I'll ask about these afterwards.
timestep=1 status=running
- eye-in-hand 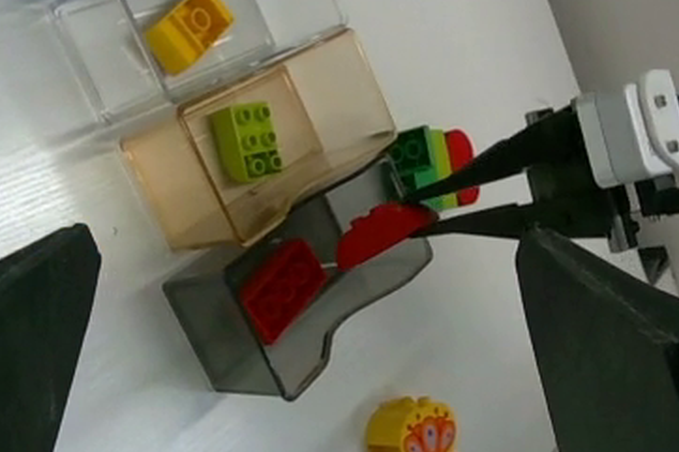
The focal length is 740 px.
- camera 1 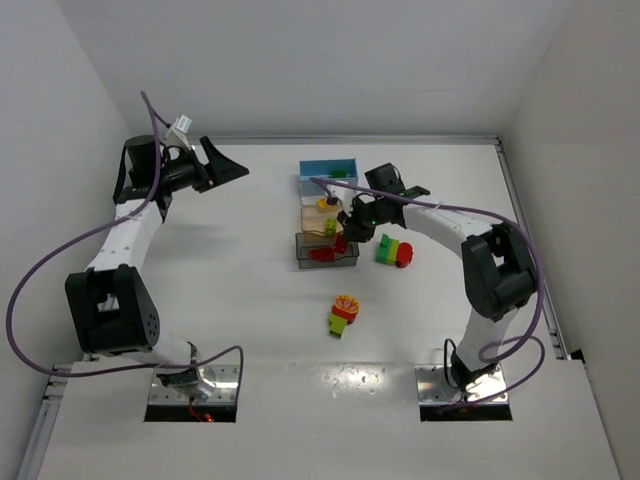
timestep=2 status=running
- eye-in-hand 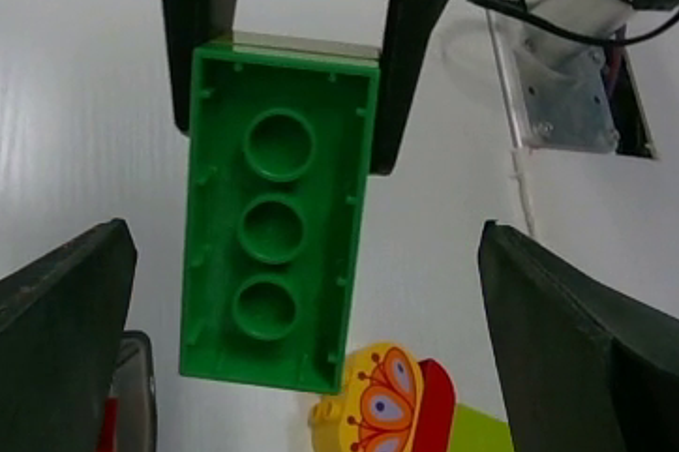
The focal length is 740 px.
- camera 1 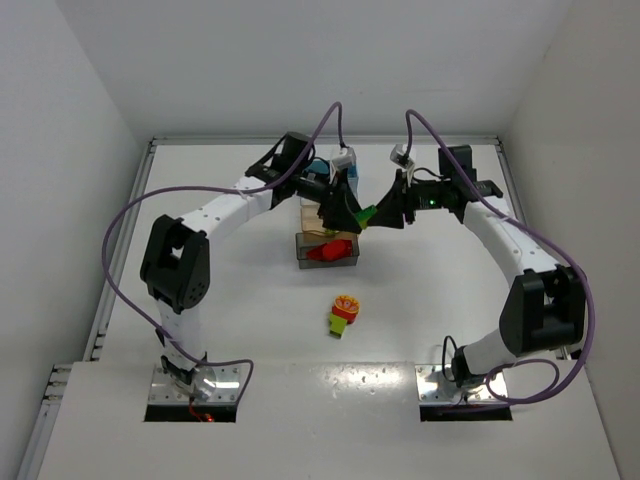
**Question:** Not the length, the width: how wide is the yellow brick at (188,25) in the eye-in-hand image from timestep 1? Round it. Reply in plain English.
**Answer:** I'd estimate 3 centimeters.

